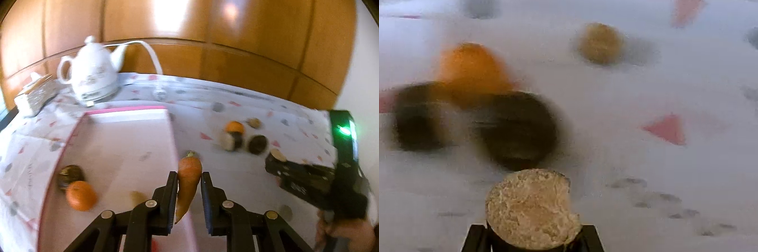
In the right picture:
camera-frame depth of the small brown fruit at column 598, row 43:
8 inches
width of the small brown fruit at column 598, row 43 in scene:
1 inch
